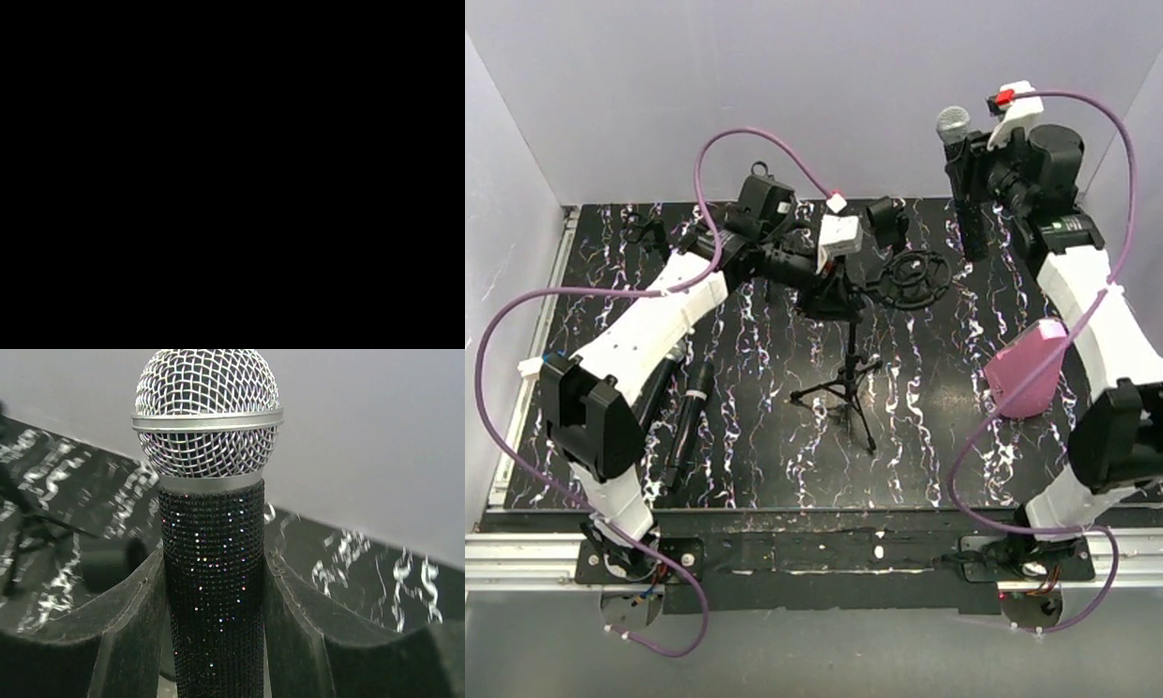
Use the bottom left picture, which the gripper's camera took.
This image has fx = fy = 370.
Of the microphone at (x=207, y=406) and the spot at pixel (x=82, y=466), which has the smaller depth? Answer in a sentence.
Weighing the microphone at (x=207, y=406) against the spot at pixel (x=82, y=466) for camera distance, the nearer is the microphone at (x=207, y=406).
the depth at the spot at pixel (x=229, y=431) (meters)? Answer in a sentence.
The distance between the lens and the spot at pixel (x=229, y=431) is 0.109m.
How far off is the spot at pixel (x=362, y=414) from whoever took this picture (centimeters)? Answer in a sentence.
Looking through the camera, the spot at pixel (x=362, y=414) is about 42.4cm away.
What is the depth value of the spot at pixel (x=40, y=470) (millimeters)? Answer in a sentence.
The estimated depth of the spot at pixel (x=40, y=470) from the camera is 615mm.
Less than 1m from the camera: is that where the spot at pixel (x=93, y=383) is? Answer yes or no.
yes
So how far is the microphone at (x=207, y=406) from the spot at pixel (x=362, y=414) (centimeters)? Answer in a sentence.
The direct distance between the microphone at (x=207, y=406) and the spot at pixel (x=362, y=414) works out to 36.5cm.
